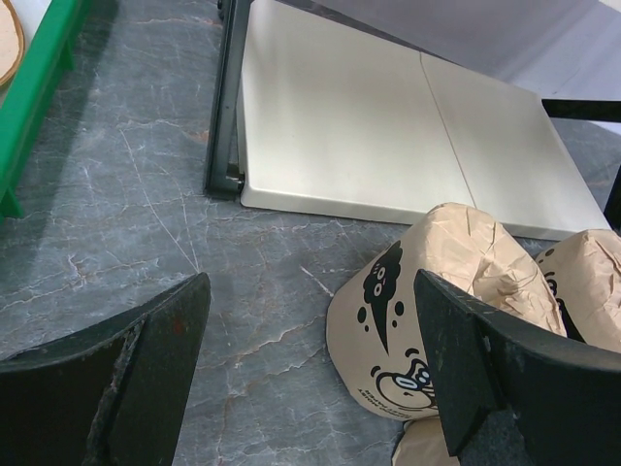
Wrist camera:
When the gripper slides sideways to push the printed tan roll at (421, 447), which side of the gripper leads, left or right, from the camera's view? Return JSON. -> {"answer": "right"}
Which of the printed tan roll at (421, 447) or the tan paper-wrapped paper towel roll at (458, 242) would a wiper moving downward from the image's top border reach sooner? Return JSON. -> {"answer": "the tan paper-wrapped paper towel roll"}
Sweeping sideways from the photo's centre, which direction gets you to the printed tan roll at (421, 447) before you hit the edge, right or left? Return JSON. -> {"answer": "right"}
